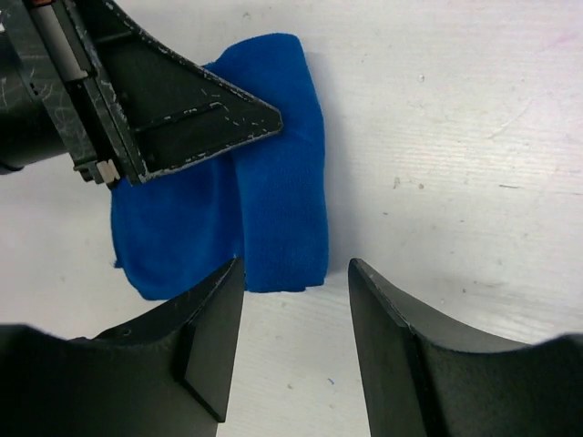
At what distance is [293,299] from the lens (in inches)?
9.98

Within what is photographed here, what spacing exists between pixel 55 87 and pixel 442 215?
0.207m

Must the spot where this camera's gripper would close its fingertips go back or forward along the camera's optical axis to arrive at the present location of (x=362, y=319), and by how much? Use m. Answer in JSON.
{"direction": "back", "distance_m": 0.030}

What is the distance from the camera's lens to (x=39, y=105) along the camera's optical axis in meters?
0.150

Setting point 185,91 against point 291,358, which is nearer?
point 185,91

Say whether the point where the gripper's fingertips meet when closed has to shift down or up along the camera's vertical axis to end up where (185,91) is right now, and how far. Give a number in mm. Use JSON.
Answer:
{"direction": "up", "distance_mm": 82}

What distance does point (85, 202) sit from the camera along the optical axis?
1.026 feet

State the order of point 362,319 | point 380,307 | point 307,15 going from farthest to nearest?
point 307,15, point 362,319, point 380,307

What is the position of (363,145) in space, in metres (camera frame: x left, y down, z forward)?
(-0.042, -0.051, 0.231)

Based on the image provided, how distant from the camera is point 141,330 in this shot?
75 mm

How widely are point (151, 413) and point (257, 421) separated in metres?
0.235

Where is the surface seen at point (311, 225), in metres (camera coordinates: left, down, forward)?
(-0.007, 0.001, 0.202)

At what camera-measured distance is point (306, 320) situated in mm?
251

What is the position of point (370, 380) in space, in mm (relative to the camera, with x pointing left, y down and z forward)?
(-21, 47, 107)

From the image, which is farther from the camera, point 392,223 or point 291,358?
point 291,358

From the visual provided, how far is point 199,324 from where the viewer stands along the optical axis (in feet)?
0.277

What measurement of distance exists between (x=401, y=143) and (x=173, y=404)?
0.198m

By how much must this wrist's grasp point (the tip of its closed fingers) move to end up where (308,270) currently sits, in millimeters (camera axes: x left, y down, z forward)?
(-7, 8, 47)

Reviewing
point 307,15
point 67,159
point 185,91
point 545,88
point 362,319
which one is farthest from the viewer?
point 67,159

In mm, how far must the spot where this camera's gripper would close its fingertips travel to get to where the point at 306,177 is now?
74

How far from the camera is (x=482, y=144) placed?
8.23 inches

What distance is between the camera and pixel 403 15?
0.721 ft

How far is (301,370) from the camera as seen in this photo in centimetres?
25.4

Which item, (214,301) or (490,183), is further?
(490,183)

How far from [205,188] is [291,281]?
0.335 ft

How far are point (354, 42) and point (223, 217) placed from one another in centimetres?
14.4

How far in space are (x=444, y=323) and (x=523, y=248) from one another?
15.7 centimetres
